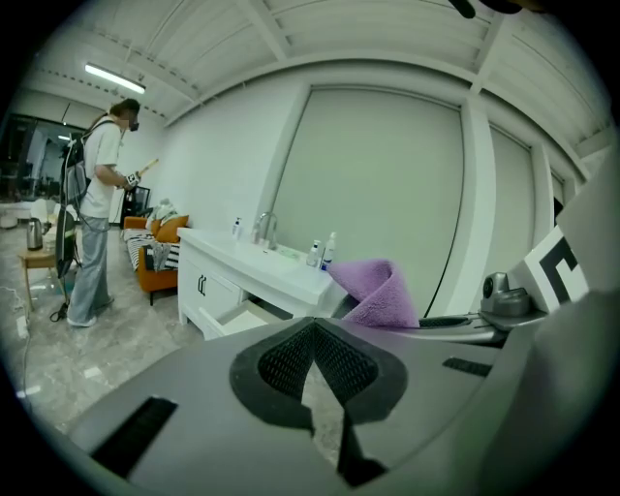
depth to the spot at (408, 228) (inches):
38.4
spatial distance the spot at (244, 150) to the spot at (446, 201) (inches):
72.5
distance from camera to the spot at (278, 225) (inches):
51.5
